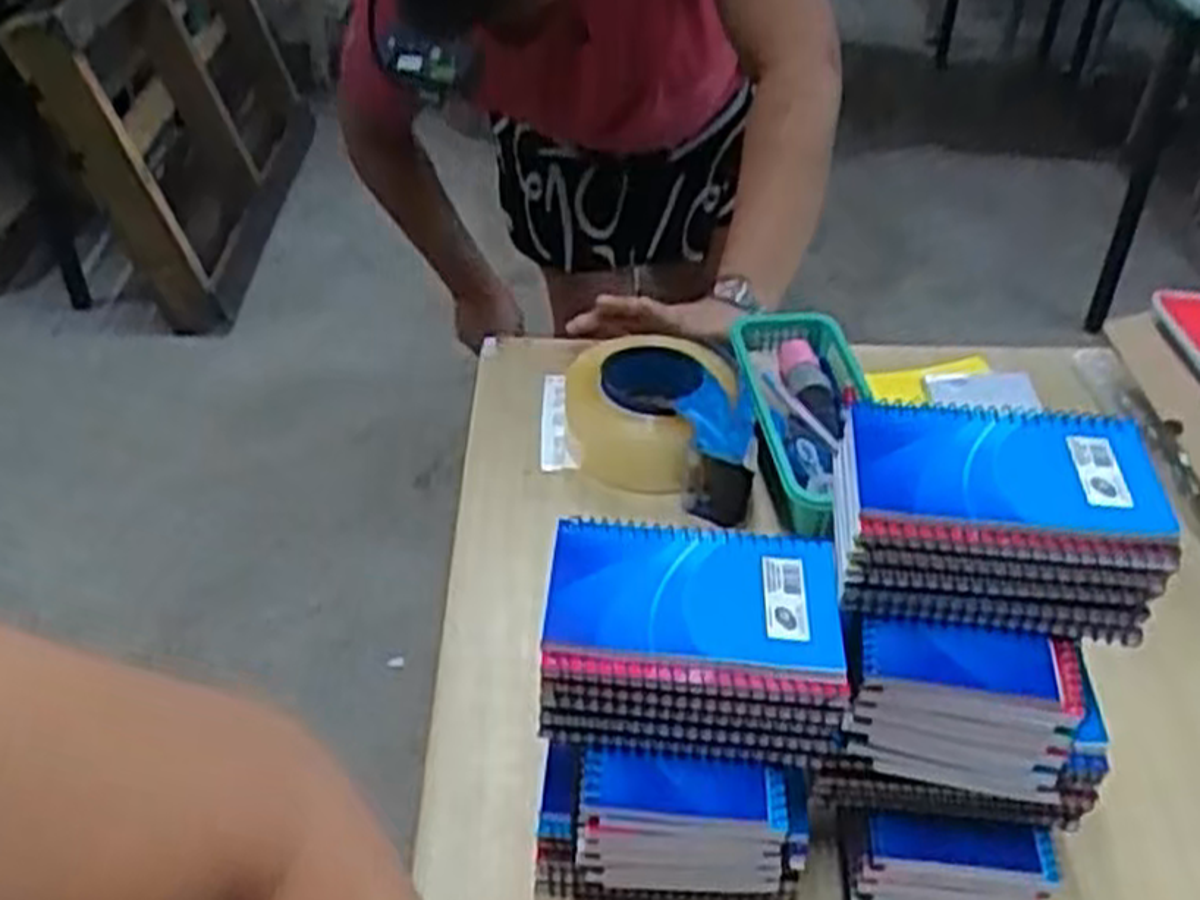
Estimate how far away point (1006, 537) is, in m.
0.491
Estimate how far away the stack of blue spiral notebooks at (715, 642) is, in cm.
52.8
